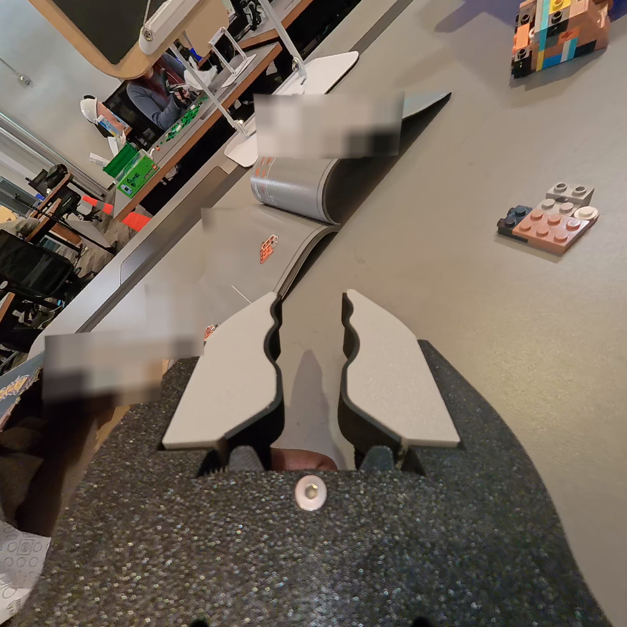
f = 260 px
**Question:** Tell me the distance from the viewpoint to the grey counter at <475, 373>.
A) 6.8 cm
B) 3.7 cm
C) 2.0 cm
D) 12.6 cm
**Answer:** D)

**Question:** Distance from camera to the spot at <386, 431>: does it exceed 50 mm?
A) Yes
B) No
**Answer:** A)

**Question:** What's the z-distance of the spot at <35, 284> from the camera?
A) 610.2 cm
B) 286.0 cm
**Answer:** B)

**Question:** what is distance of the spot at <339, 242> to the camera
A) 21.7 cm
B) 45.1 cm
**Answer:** A)

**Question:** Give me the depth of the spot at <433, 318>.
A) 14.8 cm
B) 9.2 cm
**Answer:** A)

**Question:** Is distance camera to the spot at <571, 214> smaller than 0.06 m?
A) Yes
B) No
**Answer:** B)

